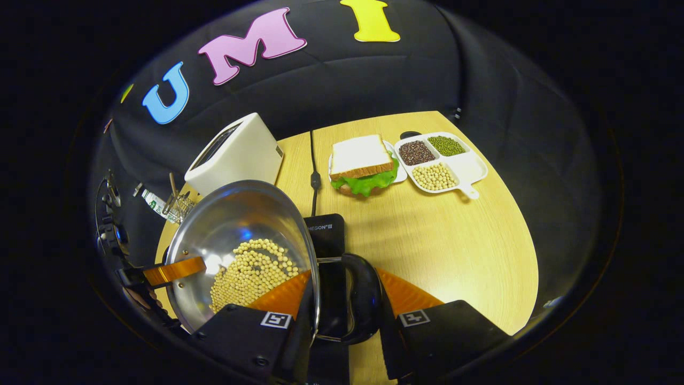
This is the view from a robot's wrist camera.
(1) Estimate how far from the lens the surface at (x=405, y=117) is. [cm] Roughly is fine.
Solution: It's about 43 centimeters away.
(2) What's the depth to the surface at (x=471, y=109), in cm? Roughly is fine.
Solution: The surface at (x=471, y=109) sits about 51 centimeters away.
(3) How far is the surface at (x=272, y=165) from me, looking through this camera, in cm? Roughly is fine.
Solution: Looks like 38 centimeters.
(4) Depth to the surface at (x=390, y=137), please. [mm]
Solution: Maybe 378 millimeters.
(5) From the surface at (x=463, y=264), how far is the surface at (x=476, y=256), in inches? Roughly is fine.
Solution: My estimate is 1 inch.
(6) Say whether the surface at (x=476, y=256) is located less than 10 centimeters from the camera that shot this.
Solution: No
